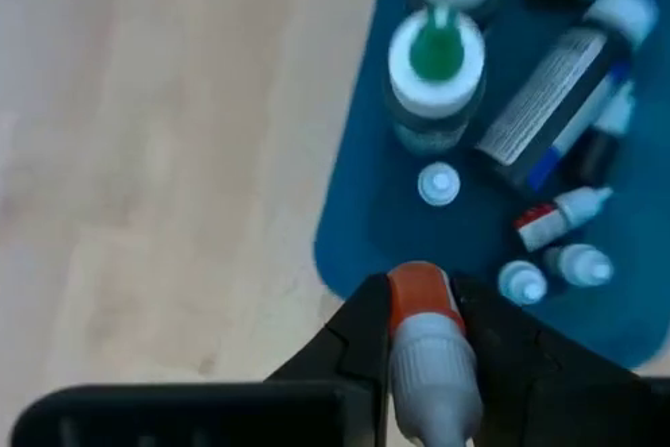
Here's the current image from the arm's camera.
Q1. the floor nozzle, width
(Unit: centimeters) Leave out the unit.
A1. not visible

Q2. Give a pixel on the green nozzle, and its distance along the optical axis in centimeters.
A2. (436,60), 13.6 cm

